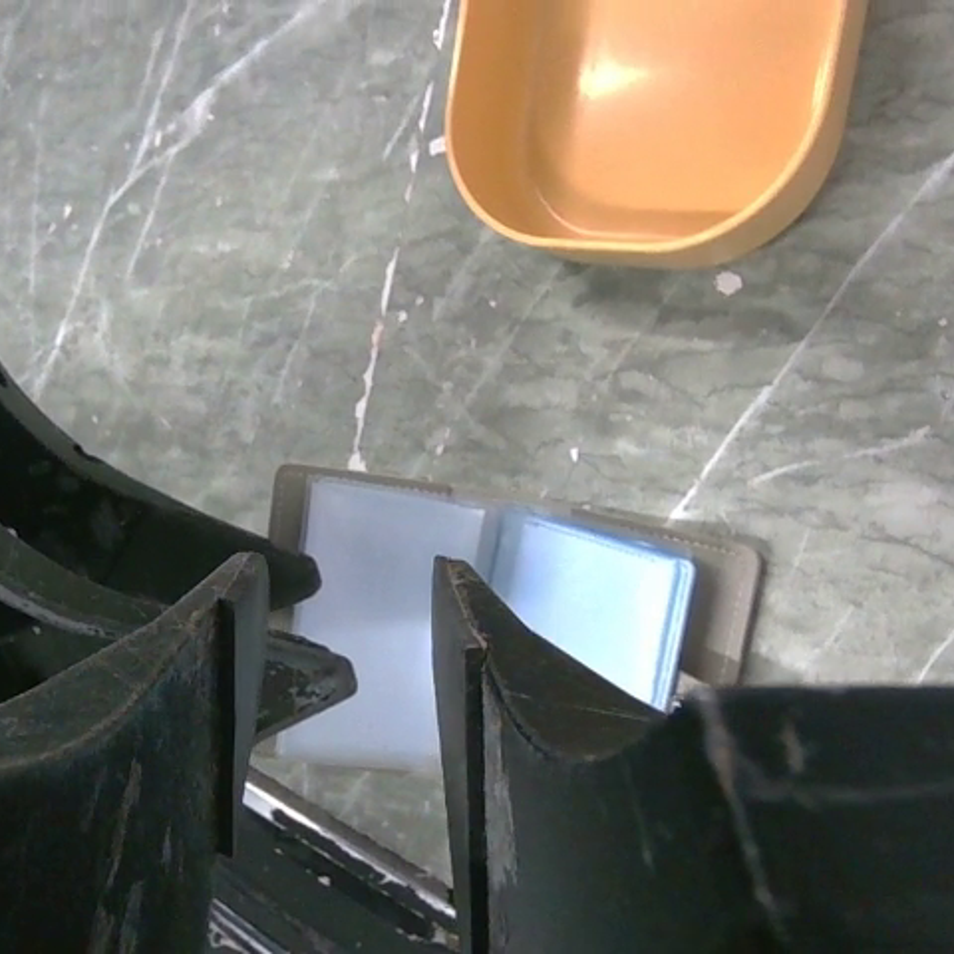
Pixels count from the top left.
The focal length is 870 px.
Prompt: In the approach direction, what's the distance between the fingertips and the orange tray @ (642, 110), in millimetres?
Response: 169

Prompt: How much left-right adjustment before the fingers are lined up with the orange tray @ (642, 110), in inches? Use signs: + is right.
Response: 3.3

